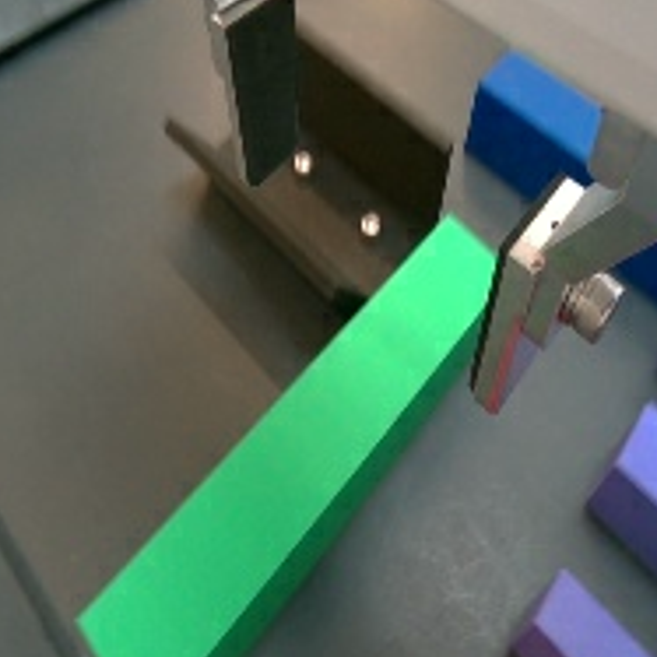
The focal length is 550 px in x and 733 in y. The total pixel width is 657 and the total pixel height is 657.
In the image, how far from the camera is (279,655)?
0.207 m

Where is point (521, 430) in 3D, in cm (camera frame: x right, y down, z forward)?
(9.1, 3.6, 25.3)

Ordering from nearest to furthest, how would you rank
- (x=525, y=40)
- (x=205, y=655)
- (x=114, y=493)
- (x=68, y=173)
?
(x=525, y=40) → (x=205, y=655) → (x=114, y=493) → (x=68, y=173)

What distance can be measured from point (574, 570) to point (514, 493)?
34mm

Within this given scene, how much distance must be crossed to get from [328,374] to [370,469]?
0.109 feet

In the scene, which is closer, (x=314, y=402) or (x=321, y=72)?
(x=314, y=402)

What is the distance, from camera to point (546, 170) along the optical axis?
302mm

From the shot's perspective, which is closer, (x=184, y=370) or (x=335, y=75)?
(x=184, y=370)

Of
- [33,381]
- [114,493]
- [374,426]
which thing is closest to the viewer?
[374,426]

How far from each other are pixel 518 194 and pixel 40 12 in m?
0.319

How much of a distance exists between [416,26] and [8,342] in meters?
0.303

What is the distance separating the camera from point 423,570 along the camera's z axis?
0.731ft

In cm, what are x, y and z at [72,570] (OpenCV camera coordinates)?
(-10.4, 7.4, 22.0)

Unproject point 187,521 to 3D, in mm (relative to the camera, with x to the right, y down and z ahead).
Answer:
(-50, 52, 193)

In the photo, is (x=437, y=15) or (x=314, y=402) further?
(x=437, y=15)

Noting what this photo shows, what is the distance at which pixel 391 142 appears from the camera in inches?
11.40

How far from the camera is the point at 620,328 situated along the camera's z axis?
0.281 m

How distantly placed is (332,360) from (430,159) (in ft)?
0.335

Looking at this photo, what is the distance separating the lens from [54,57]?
14.52 inches

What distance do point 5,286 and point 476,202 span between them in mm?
256

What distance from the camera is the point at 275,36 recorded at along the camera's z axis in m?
0.143

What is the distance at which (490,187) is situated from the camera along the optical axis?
325 mm

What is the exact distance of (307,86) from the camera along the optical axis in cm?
31.8
